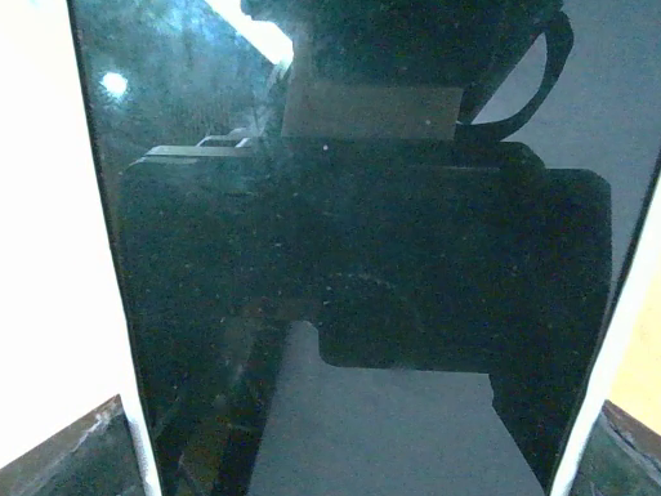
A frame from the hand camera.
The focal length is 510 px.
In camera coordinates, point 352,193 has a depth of 7 centimetres.
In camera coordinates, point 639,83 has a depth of 6 centimetres.
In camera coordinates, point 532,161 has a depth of 7 centimetres.
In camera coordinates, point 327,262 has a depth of 8 centimetres.
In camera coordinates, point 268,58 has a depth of 6 centimetres.
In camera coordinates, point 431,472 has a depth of 10 centimetres.
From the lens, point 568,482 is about 8 centimetres away.
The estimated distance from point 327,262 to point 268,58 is 3 centimetres.
